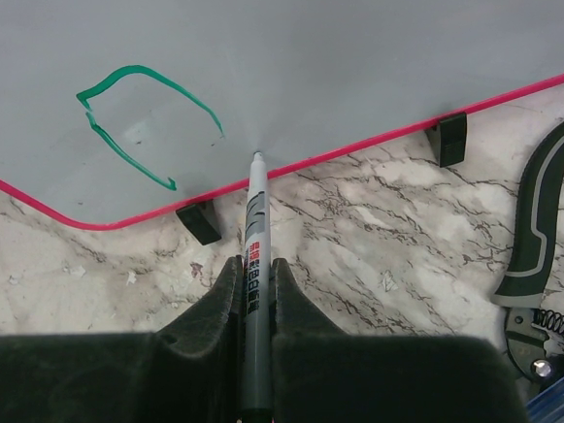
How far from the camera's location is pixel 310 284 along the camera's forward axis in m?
0.220

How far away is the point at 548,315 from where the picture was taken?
0.188 m

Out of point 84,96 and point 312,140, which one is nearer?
point 84,96

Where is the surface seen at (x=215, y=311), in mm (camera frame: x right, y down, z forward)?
(-16, 25, 92)

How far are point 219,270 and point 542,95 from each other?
0.671ft

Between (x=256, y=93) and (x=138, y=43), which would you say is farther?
(x=256, y=93)

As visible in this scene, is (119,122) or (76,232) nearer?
(119,122)

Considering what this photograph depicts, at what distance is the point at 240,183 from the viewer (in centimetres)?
21.4

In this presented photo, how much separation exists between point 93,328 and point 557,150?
290 mm

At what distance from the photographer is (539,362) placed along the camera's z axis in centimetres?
18.2

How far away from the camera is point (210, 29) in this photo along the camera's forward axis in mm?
134

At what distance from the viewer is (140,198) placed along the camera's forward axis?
211mm

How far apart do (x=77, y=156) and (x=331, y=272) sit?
0.144m

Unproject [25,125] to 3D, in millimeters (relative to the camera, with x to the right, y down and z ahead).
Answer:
(-107, -36, 156)

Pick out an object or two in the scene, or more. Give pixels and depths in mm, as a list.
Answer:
- marker (254, 225): 153 mm

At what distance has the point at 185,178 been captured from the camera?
0.203 m

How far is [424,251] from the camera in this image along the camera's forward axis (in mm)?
208

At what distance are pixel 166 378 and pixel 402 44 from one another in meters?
0.151
